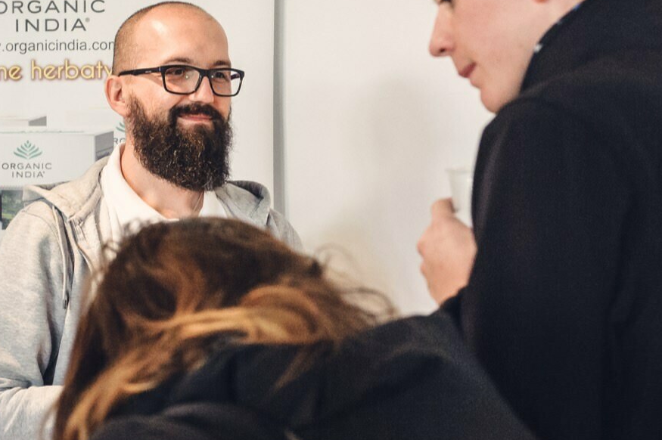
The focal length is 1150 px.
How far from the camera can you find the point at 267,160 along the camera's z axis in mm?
2969

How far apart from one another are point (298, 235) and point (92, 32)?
736 mm

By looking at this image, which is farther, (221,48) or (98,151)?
(98,151)

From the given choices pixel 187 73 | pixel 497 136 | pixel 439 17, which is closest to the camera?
pixel 497 136

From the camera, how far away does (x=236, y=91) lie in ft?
8.33

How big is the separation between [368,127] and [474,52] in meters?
1.78

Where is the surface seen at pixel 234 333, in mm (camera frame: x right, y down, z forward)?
(-75, 90, 936)

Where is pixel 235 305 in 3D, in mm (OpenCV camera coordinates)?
(-78, 70, 980)

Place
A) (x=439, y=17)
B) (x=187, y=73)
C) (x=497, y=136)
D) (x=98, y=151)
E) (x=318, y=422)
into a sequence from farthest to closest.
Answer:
(x=98, y=151) → (x=187, y=73) → (x=439, y=17) → (x=497, y=136) → (x=318, y=422)

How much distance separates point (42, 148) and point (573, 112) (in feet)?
7.41

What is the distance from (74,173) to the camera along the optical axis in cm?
302

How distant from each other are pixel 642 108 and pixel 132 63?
1641 mm

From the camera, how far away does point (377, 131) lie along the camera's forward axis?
299cm

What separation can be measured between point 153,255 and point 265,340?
7.1 inches

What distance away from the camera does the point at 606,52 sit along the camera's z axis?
42.4 inches

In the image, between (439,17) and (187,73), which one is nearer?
(439,17)

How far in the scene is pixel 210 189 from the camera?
8.03 ft

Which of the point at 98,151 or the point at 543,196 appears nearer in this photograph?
the point at 543,196

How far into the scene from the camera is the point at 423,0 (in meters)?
2.95

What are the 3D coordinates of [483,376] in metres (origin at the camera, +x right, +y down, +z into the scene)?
(0.12, 0.12, 0.90)

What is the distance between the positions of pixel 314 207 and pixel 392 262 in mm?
262

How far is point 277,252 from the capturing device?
1.03 meters

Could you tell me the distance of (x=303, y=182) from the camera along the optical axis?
3077mm
